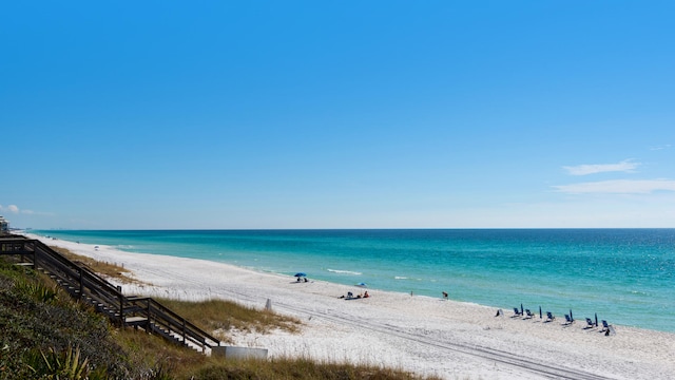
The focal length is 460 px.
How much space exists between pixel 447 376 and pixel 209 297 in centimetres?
1655

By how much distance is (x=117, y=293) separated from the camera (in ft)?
42.6

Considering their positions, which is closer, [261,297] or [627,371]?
[627,371]

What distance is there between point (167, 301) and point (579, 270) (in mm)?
58495

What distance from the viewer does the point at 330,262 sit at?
72625 mm

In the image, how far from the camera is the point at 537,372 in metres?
16.7

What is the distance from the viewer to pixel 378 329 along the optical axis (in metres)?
23.3

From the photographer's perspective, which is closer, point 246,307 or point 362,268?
point 246,307

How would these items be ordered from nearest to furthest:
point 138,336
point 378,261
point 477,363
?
point 138,336 < point 477,363 < point 378,261

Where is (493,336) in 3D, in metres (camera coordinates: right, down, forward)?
(7.83, 7.35, 22.91)

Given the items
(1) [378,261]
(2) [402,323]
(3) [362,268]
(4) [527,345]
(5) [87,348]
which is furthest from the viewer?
(1) [378,261]

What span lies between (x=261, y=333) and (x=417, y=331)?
329 inches

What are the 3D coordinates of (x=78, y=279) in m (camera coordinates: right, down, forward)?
(-7.09, 2.44, 12.47)

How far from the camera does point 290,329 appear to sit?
66.7 feet

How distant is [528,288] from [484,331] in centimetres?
2360

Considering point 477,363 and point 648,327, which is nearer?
point 477,363

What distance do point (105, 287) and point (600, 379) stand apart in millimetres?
16742

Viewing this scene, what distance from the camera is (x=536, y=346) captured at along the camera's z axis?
21109 mm

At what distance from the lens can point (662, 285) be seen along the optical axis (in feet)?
157

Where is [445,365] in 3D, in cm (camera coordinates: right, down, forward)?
(397, 644, 1670)

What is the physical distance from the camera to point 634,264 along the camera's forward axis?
239 feet

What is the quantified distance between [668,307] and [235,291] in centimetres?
3348

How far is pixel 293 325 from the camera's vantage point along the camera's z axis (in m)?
21.4
